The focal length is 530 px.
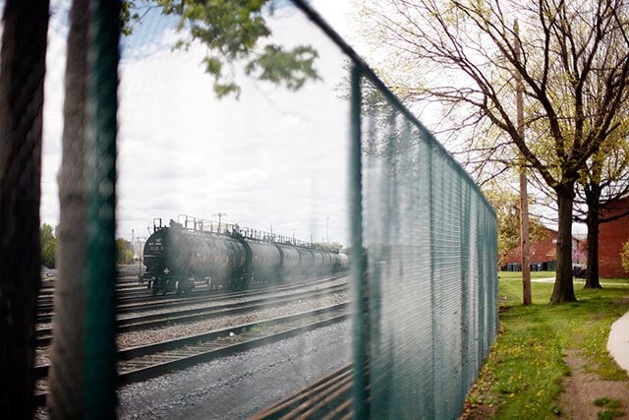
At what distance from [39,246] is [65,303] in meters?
0.13

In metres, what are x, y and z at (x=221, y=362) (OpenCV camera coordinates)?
(-0.98, 1.60, 5.57)

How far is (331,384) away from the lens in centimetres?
228

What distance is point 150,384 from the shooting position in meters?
4.96

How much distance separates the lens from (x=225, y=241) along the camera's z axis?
3.00 metres

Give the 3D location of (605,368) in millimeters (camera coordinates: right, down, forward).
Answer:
(4199, 2280, 7625)

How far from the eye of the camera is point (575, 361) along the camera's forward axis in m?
8.52

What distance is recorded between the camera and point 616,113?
1733cm

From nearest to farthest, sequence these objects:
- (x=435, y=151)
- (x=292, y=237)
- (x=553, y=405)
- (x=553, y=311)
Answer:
(x=292, y=237) → (x=435, y=151) → (x=553, y=405) → (x=553, y=311)

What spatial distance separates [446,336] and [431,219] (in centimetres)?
122

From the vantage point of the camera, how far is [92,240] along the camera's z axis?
1.10 metres

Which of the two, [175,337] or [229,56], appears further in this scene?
[175,337]

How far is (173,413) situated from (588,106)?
18310 millimetres

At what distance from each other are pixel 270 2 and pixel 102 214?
93cm

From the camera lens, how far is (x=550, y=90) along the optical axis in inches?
709

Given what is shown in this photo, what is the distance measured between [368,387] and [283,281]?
77 cm

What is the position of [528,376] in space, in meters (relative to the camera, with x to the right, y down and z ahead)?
(3.01, 2.34, 7.46)

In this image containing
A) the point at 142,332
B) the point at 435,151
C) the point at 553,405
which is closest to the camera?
the point at 435,151

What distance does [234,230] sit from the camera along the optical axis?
1.88 metres

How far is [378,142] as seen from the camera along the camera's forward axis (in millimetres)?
2633

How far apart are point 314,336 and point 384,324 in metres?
0.67

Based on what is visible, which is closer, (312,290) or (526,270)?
(312,290)

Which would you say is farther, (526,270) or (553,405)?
(526,270)
